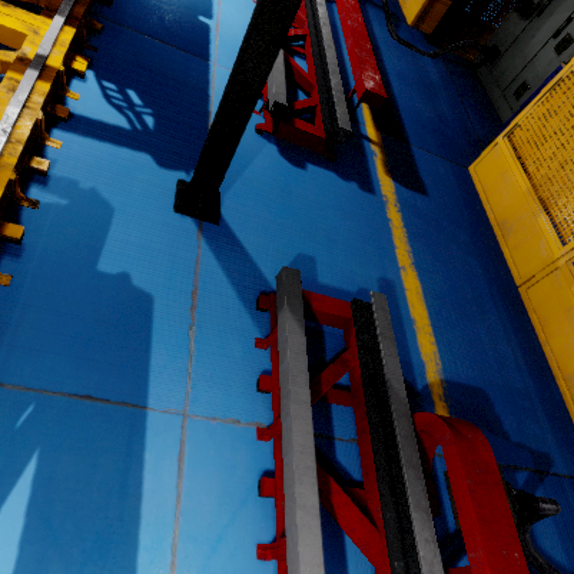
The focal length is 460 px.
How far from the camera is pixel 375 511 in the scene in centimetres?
258

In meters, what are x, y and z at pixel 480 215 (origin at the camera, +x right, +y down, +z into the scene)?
(2.24, -0.81, 5.75)

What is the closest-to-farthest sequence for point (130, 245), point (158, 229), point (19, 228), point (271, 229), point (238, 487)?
point (238, 487) → point (19, 228) → point (130, 245) → point (158, 229) → point (271, 229)

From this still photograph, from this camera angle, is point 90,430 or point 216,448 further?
point 216,448

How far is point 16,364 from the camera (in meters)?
2.29

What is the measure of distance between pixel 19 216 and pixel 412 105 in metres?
5.63

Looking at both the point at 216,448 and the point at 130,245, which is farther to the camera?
the point at 130,245

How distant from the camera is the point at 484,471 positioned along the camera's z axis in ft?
8.27

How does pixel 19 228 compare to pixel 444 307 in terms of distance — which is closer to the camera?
pixel 19 228

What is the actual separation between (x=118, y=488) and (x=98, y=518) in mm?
166

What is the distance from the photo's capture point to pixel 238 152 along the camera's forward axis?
4.33 metres

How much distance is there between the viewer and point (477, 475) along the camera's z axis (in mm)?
2476

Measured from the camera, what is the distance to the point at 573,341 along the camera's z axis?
175 inches

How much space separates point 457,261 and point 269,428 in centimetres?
306

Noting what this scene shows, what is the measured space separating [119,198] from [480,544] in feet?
10.2

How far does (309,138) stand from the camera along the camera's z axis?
4713 mm

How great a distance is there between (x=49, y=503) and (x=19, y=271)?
1372mm

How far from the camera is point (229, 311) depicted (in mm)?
3172

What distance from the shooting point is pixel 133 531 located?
6.80 ft

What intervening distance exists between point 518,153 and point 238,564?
5.39 m

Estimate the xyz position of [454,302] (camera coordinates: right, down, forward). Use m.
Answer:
(1.54, 0.17, 4.45)

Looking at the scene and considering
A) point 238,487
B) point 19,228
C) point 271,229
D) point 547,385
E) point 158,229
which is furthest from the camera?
point 547,385

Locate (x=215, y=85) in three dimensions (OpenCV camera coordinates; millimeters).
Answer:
(-757, -2032, 4846)
